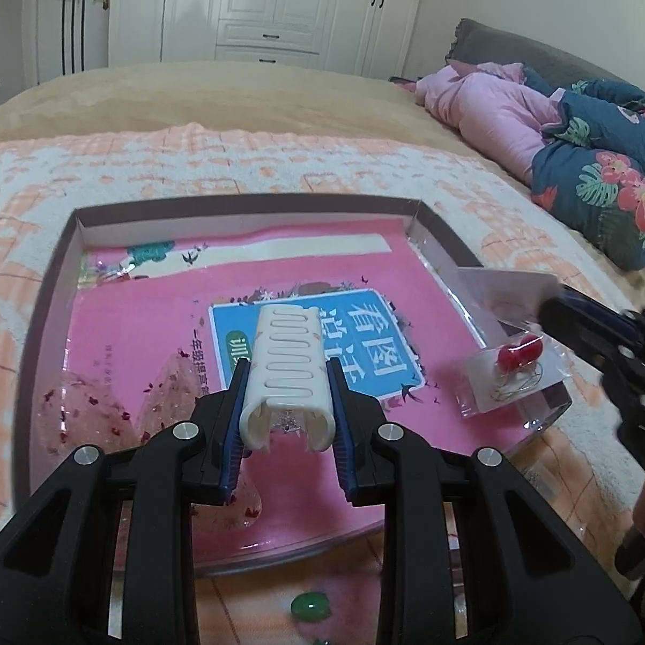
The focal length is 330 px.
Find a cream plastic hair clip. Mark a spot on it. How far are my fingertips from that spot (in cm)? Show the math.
Where the fingertips would meet: at (285, 376), depth ≈ 13.1 cm
Cream plastic hair clip: at (287, 367), depth ≈ 10.7 cm
Forward = object depth - fingertip depth = 10.7 - 13.1 = -2.4 cm
Right of the fingertips ≈ 0.1 cm
Down from the fingertips ≈ -0.9 cm
Total distance = √(forward² + right² + down²) = √((-2.4)² + 0.1² + (-0.9)²) = 2.6 cm
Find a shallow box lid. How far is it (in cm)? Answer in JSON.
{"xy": [67, 249], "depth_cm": 18.6}
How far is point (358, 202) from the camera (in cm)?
27.2
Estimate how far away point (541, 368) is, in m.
0.161
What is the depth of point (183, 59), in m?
1.863
